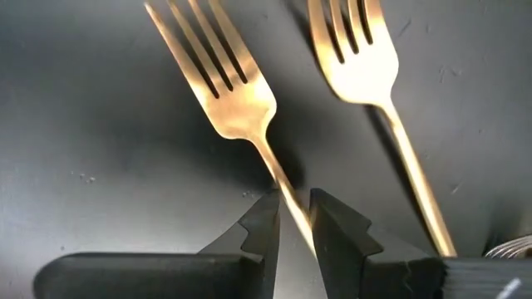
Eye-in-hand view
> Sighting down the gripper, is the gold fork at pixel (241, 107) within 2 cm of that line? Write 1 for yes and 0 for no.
0
